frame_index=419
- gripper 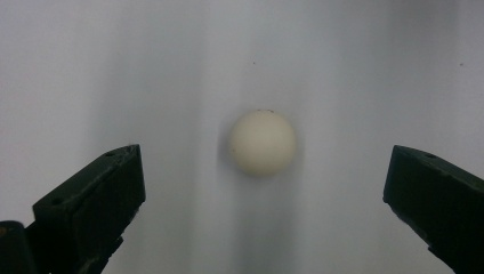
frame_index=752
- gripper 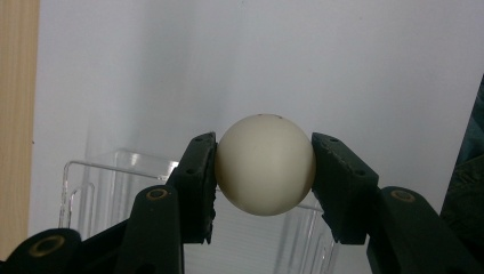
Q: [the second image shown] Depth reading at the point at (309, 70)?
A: It's 0.272 metres away.
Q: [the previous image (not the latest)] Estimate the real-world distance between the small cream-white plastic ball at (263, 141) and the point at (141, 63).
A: That's roughly 0.117 metres.
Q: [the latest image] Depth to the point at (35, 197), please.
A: Maybe 0.336 metres.
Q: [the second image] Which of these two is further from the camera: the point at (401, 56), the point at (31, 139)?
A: The point at (31, 139).
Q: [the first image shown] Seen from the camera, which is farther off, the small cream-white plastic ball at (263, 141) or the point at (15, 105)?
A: The point at (15, 105).
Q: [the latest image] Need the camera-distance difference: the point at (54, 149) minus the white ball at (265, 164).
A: Just about 0.248 metres.
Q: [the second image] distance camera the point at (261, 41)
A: I'd estimate 0.274 metres.
